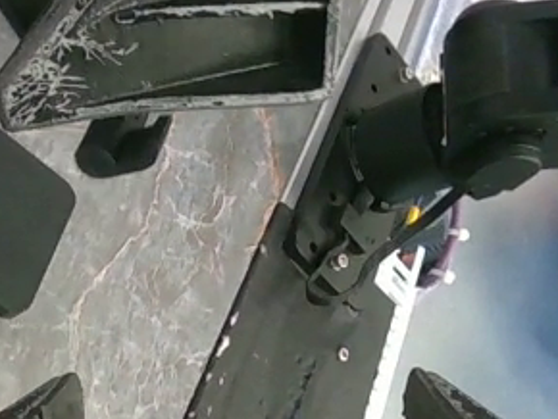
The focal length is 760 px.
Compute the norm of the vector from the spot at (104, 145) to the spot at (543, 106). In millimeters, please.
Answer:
227 millimeters
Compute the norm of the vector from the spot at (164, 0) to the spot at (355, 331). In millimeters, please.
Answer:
308 millimeters
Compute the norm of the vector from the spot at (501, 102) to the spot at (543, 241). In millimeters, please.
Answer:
323 millimeters
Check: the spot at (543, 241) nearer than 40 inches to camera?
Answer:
Yep
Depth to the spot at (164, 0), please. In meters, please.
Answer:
0.177 meters
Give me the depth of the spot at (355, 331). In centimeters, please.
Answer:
45.1 centimeters
